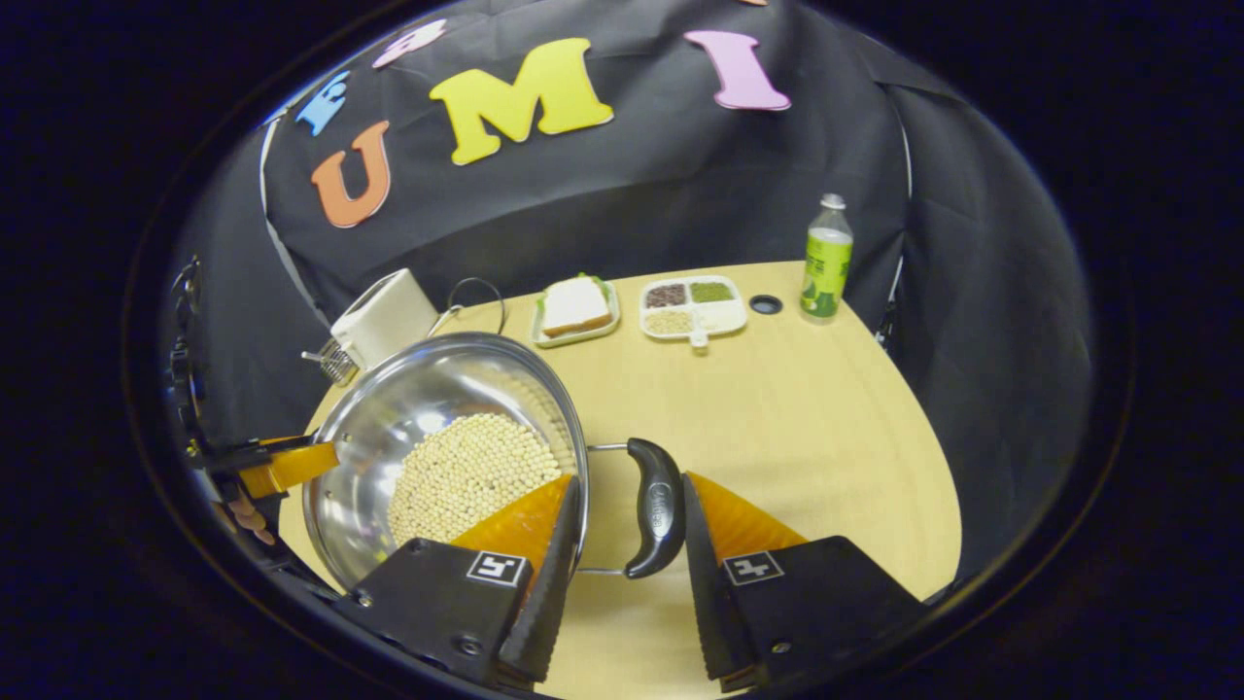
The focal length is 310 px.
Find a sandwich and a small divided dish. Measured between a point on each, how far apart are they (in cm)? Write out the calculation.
Sandwich: at (576, 312), depth ~ 50.2 cm
Small divided dish: at (693, 309), depth ~ 48.3 cm
Gap across the image ~ 18.6 cm
Depth gap = 50.2 - 48.3 = 1.9 cm
Distance = sqrt(gap across the image**2 + depth gap**2) = sqrt(18.6**2 + 1.9**2) = 18.7 cm
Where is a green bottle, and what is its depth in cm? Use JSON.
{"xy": [831, 239], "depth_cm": 31.3}
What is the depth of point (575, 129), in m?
0.481
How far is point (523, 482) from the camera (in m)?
0.216
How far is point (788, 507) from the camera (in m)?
0.238
